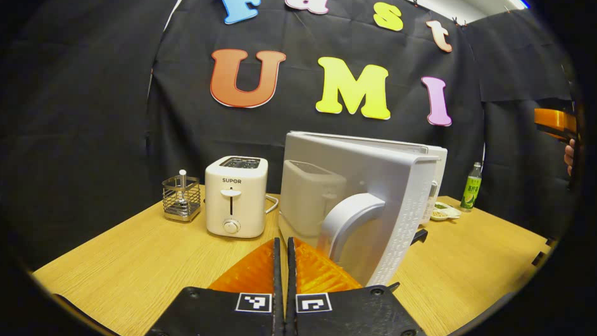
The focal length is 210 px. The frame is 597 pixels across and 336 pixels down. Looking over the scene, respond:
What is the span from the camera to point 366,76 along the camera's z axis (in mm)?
764

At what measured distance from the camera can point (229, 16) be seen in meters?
0.633

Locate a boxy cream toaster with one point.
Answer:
[237,196]

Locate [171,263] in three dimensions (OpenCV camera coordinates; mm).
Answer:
(-196, 177, 240)

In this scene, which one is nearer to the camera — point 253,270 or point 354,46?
point 253,270

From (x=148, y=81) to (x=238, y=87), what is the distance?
38.2cm

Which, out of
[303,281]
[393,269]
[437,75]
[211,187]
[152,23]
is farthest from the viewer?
[437,75]

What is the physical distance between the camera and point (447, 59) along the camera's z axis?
76.5 centimetres

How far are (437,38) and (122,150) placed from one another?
170.0 cm

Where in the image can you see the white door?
[373, 206]

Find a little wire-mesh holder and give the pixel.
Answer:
[182, 198]

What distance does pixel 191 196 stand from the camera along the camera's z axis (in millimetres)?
404

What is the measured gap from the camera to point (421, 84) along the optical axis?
772mm

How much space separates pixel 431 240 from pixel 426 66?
932mm

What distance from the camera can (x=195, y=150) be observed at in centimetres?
71.2

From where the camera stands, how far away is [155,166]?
672 mm

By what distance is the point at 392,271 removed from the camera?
0.143 metres

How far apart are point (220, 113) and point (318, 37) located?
573 millimetres

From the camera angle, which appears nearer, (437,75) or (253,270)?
(253,270)

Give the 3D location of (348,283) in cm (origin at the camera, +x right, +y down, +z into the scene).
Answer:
(2.7, 6.9, 8.8)
